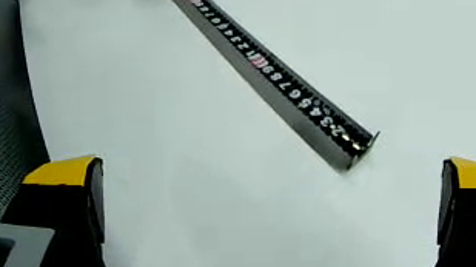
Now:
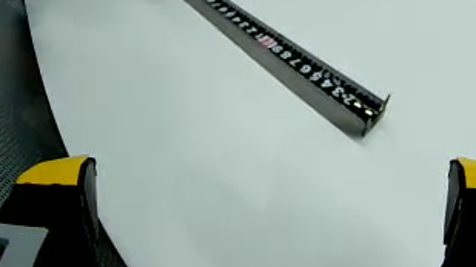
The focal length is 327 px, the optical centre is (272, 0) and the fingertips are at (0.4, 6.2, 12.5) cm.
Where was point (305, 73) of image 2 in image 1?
[294, 98]
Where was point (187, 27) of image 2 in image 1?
[178, 33]
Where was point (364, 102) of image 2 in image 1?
[352, 136]
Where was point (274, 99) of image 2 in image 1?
[262, 120]
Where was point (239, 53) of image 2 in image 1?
[229, 68]
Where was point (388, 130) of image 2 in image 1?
[375, 166]
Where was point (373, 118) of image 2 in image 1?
[360, 153]
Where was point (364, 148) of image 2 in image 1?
[349, 182]
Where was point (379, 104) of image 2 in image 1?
[368, 138]
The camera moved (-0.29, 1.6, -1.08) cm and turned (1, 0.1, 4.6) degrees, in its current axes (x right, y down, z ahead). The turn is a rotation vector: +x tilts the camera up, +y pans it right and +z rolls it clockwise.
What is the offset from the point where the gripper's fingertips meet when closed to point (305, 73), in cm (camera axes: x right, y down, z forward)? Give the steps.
In image 1: (294, 98)
Lens distortion: small
With the camera's turn undone = (294, 98) rotated by (-1, -0.1, -4.6) degrees = (302, 102)
Shift in y = 102 - 73 = 29 px
Pixels from centre = 102 - 0 = 102 px
Depth = (focal length × move down - pixels from centre × move ahead) / shift = (327 × 1.6 - 102 × (-1.08)) / 29 = (523.2 - (-110.16)) / 29 = 633.36 / 29 = 21.8 cm
Right of the camera = (x - centre x) × depth / focal length = (305 - 272) × 21.8 / 327 = 2.2 cm
Down from the camera = (y - centre y) × depth / focal length = (73 - 0) × 21.8 / 327 = 4.9 cm
From the fingertips = (right, down, depth) - fingertips = (2.2, 4.9, 21.8) - (0.4, 6.2, 12.5) = (1.8, -1.3, 9.3) cm
Between the fingers? no
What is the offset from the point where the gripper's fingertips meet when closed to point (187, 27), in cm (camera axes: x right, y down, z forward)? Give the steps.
In image 1: (178, 33)
Lens distortion: too large to triangulate
Depth ≈ 26.5 cm
Right of the camera ≈ -7.1 cm
Down from the camera ≈ 2.2 cm
From the fingertips = (right, down, depth) - fingertips = (-7.1, 2.2, 26.5) - (0.4, 6.2, 12.5) = (-7.5, -4.0, 14.0) cm
Between the fingers? no
